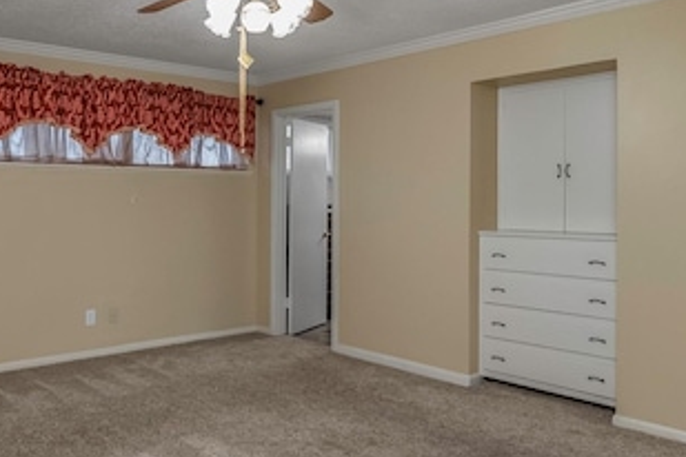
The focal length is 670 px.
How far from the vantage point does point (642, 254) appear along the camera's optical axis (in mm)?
3867

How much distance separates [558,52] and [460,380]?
2180 mm

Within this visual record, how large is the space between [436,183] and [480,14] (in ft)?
3.87

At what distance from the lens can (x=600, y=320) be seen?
4.26 meters

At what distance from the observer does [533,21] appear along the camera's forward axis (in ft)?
13.7

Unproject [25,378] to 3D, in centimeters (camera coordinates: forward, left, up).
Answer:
(432, 215, -101)

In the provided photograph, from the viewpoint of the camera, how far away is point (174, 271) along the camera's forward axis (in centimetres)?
544

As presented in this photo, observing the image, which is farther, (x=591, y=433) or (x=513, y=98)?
(x=513, y=98)

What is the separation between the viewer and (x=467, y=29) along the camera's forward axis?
14.6 ft

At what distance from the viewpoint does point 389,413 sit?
3.98 meters

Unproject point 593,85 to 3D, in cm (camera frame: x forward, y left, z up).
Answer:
(436, -152, 89)

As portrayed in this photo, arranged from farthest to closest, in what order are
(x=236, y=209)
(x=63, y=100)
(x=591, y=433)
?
1. (x=236, y=209)
2. (x=63, y=100)
3. (x=591, y=433)

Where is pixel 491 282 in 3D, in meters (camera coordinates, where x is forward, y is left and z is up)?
(4.65, -0.96, -0.35)

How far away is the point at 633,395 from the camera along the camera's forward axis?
3922mm

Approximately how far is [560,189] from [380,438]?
2049mm

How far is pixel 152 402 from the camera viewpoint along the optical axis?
3.94m

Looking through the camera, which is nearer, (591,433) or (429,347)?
(591,433)

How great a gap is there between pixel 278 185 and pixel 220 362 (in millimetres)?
1750

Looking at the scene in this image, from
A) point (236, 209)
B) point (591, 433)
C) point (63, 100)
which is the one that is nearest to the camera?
point (591, 433)

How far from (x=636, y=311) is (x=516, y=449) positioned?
1041 millimetres

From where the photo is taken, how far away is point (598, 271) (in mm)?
4231

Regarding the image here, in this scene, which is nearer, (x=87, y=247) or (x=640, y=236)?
(x=640, y=236)

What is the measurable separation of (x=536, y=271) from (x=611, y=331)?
547 mm
